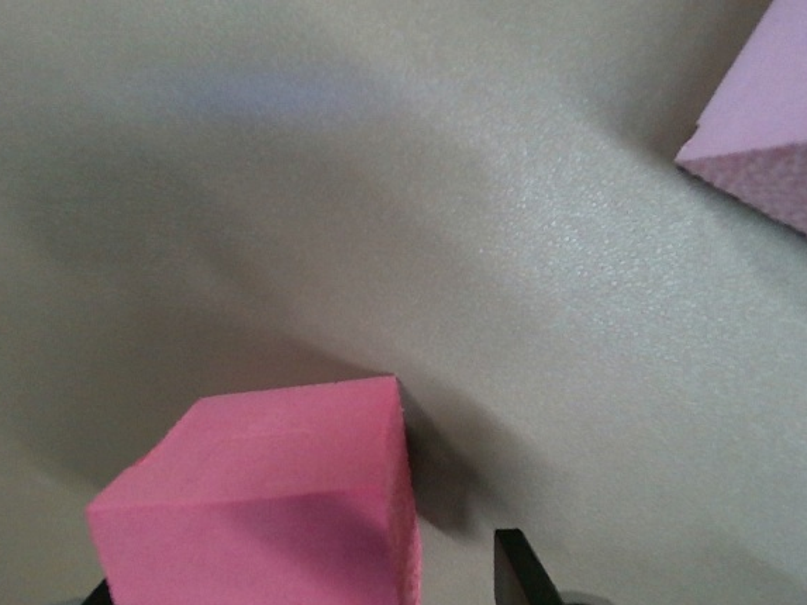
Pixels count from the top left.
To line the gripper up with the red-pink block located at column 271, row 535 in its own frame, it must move three centimetres up.
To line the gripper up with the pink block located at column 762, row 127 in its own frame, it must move eleven centimetres up.
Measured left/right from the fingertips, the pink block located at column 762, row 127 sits eight centimetres right.
